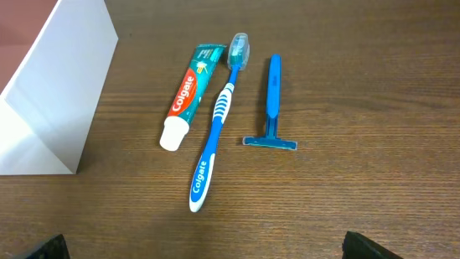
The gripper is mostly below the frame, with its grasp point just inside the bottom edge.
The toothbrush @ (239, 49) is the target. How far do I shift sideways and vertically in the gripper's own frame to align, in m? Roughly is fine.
Move 0.04 meters right and 0.05 meters up.
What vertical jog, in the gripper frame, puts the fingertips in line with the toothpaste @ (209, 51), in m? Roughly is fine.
It's 0.05 meters up.
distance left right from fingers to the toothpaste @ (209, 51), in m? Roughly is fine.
Best guess: 0.01 meters right.
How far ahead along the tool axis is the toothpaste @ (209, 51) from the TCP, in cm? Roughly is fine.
23 centimeters or so.
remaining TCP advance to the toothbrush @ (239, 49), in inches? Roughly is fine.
9 inches ahead.
